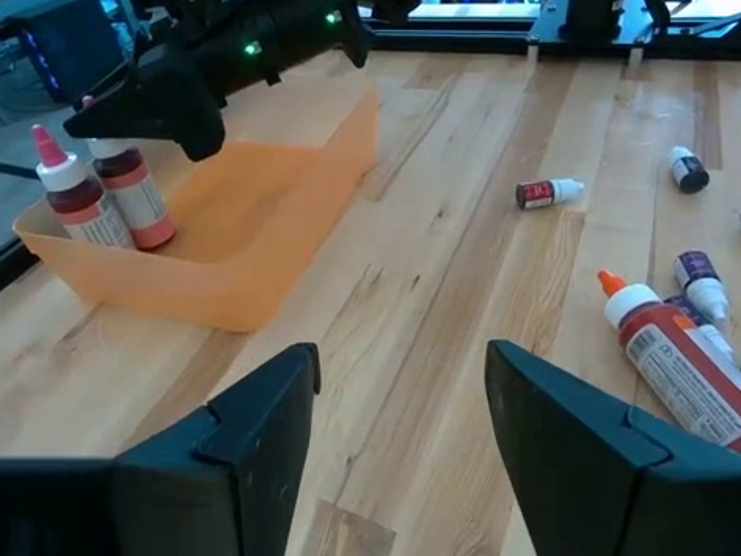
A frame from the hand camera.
### Determine whether the orange tray located at x=256, y=201 lies to the left or right of the gripper fingers in image coordinates.
left

### From the camera's view, to reach the pink-tipped bottle located at x=87, y=211, which way must the orange tray located at x=256, y=201 travel horizontally?
left

### Where is the orange tray located at x=256, y=201 vertically in the frame compared to the orange-capped red bottle located at x=718, y=406, up or down?
up

### What should the robot do to move the orange-capped red bottle located at x=718, y=406 to where the pink-tipped bottle located at x=87, y=211 is? Give the distances along the camera's left/right, up/down and forward/back. (Unit: inches)
left by 13.3 inches; up by 3.9 inches; forward by 4.8 inches

### Which way does the orange tray located at x=256, y=201 need to move relative to the camera to reach the orange-capped red bottle located at x=718, y=406, farther or closer?
closer

